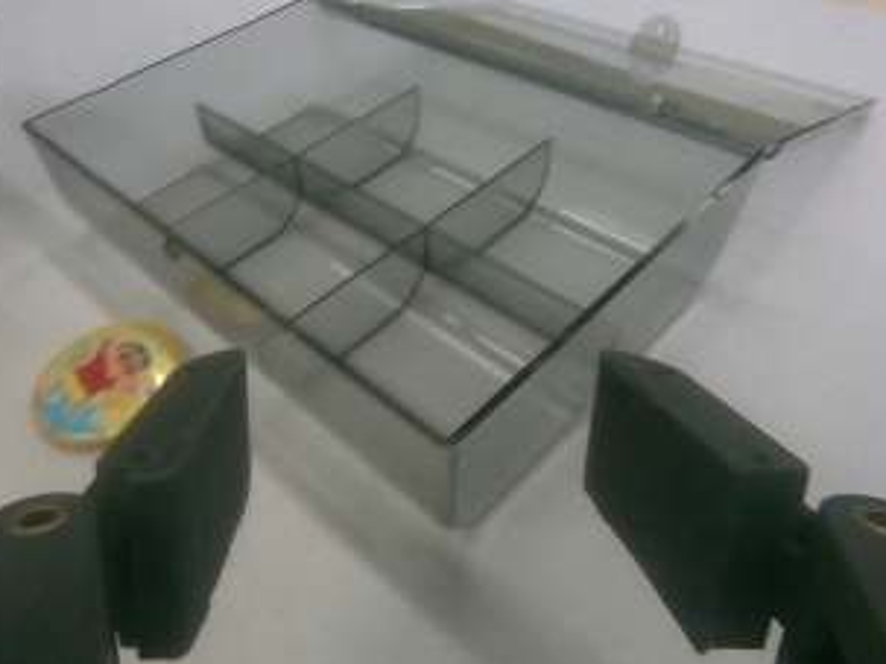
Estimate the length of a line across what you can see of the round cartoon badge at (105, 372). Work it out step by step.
Physical span ≈ 4.2 cm
Edges: (49, 438), (146, 325)
Span in the image = sqrt((146 - 49)^2 + (438 - 325)^2) = 149 px
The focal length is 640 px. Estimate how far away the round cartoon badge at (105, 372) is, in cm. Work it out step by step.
Distance from the camera = focal length * physical span / span in the image = 640 * 4.2 / 149 = 18.0 cm
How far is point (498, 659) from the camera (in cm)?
12.9
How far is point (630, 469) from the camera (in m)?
0.082
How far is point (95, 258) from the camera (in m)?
0.227
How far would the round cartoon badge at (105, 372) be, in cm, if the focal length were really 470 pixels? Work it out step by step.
Distance from the camera = focal length * physical span / span in the image = 470 * 4.2 / 149 = 13.2 cm
